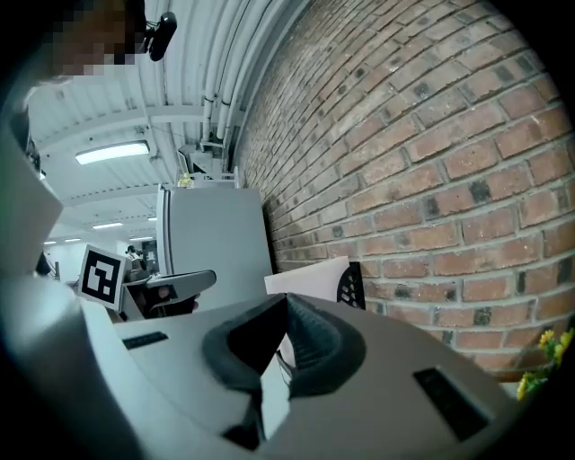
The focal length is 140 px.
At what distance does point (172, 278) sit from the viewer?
0.457 feet

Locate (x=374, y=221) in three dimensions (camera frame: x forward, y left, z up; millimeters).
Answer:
(303, -217, 19)

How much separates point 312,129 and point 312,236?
0.411 m

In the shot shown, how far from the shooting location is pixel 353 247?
36.3 centimetres

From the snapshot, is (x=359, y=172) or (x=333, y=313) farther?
(x=359, y=172)

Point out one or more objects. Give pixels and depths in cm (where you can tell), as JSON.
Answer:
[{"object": "mesh holder", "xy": [351, 286]}, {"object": "folder", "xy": [310, 274], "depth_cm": 28.9}]

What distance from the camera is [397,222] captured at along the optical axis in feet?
0.829

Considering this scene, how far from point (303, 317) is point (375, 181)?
33.8 cm

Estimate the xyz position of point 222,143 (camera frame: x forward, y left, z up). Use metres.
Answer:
(1.432, 0.800, 1.067)

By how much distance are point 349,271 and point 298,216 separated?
325mm

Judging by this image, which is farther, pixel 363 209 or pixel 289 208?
pixel 289 208

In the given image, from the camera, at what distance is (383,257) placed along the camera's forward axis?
0.945ft

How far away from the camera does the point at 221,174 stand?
1.200 meters

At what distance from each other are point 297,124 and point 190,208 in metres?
0.631

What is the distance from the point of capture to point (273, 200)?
2.571ft

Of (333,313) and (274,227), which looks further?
(274,227)

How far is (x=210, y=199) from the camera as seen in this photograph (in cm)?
63.0

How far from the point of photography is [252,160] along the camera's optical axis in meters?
1.052
